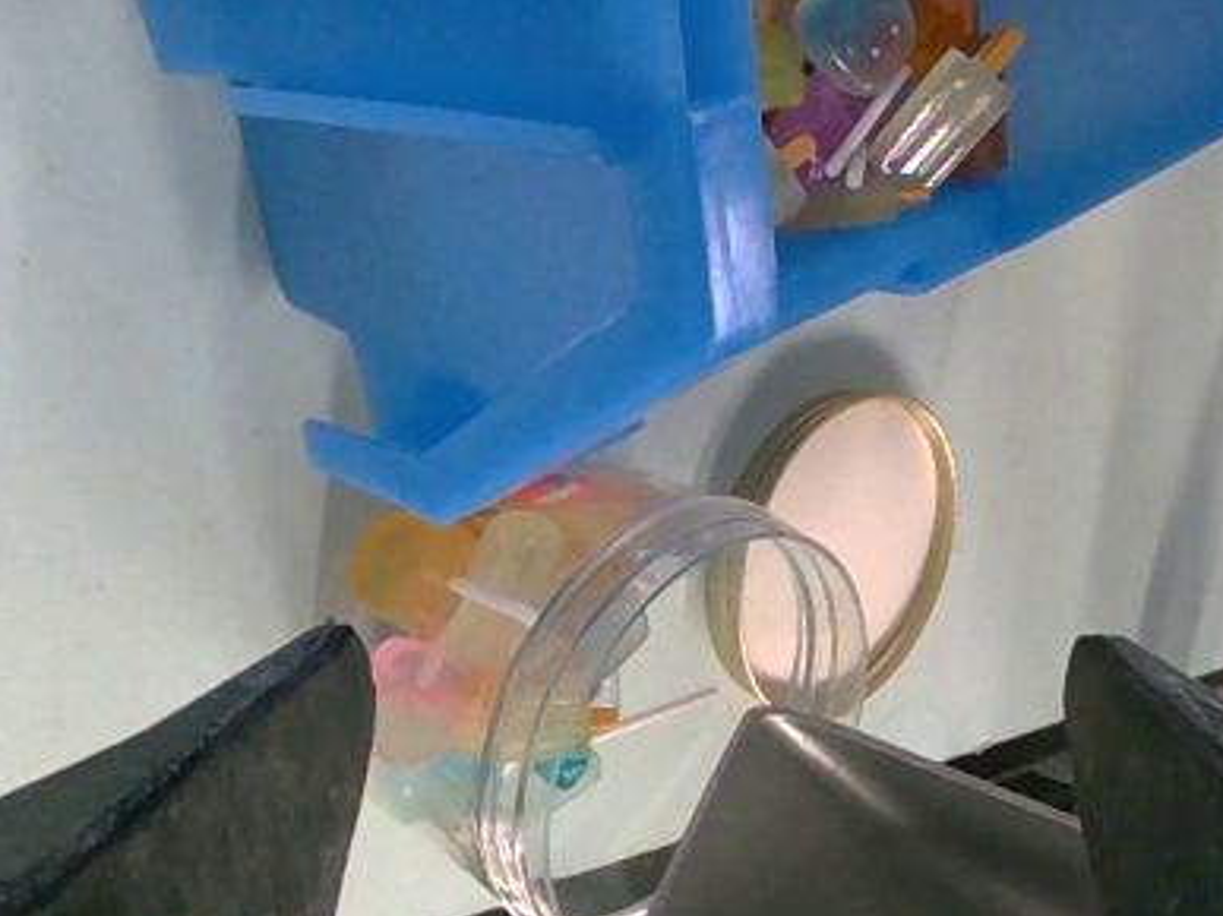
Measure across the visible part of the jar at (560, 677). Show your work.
True span ≈ 8.0 cm
Endpoints: (418, 829), (729, 497)
Apparent span = √((729 − 418)² + (829 − 497)²) = 455 px
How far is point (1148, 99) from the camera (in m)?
0.24
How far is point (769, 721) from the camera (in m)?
0.24
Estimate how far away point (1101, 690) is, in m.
0.14
